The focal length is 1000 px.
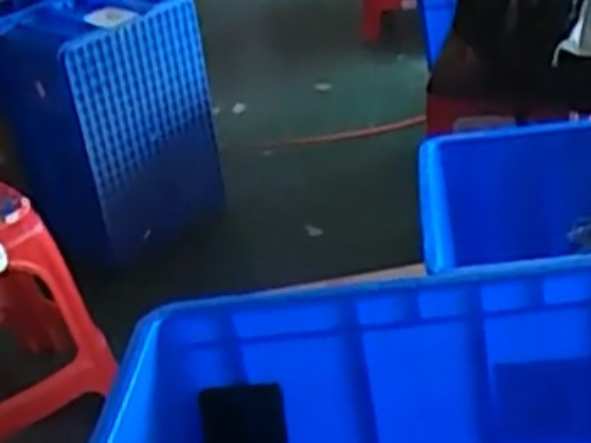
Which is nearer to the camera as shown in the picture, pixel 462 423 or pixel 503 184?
pixel 462 423

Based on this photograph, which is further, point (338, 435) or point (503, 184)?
point (503, 184)

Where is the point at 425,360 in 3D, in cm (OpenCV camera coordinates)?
(12.2, 13.1, 93.5)

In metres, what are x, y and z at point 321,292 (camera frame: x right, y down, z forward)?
(0.024, 0.066, 0.923)

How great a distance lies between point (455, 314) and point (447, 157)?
2.667 feet

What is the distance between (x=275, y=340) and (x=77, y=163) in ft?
5.80

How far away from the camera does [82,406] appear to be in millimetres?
2139

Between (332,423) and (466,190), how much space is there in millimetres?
809

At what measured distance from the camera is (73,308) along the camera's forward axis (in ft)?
6.83

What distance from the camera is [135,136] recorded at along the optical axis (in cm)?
273.0

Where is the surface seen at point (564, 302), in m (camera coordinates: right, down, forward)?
(0.244, 0.074, 0.887)

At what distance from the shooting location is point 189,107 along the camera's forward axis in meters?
2.82

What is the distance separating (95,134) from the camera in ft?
8.54

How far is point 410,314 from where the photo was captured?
91.5cm

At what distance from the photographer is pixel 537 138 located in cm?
159.0

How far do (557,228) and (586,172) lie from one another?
0.14 m

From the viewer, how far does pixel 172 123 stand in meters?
2.79

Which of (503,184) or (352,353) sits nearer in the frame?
(352,353)

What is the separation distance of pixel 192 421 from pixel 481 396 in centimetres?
27.9

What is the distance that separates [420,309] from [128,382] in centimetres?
28.4

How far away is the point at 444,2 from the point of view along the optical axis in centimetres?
226.1
